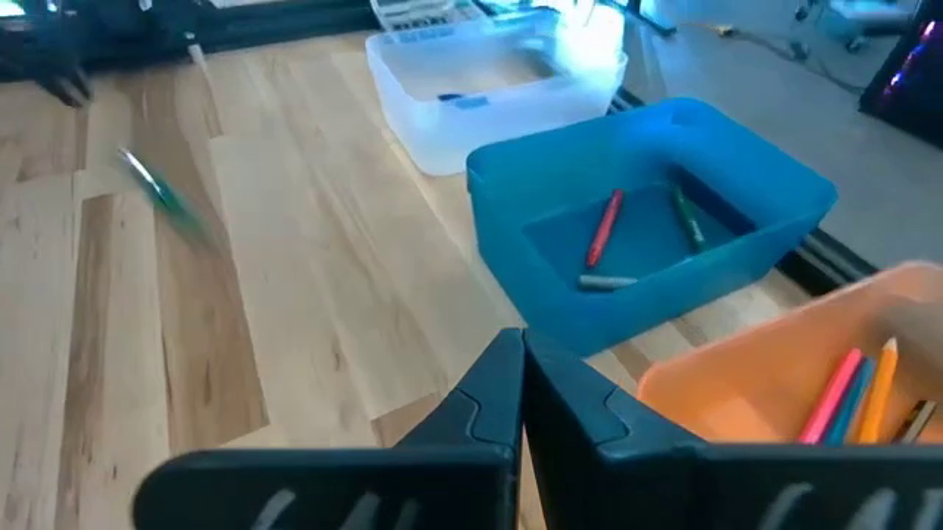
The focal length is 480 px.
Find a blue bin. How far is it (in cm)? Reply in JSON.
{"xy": [647, 221], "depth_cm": 34.2}
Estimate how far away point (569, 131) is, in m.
0.306
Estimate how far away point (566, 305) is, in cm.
21.8
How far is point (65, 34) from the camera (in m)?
0.447
